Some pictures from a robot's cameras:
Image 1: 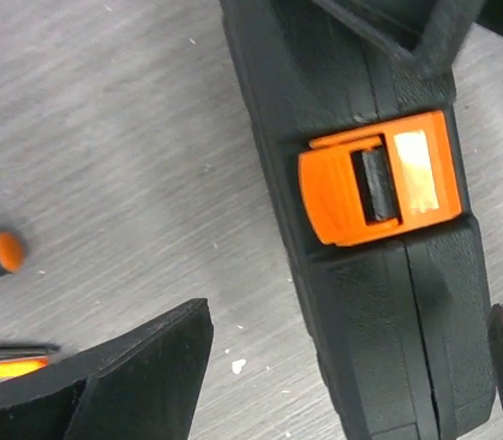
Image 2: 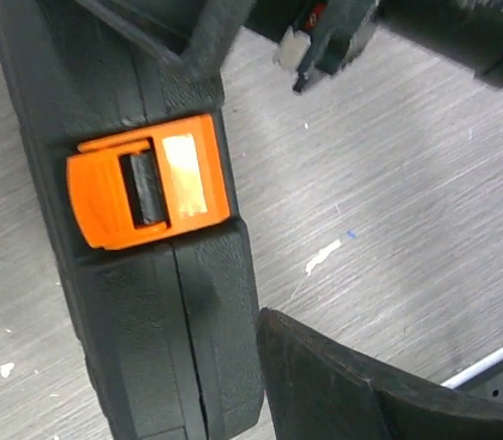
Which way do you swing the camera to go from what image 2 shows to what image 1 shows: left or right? left
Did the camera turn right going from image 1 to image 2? yes
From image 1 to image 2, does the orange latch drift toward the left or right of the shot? left
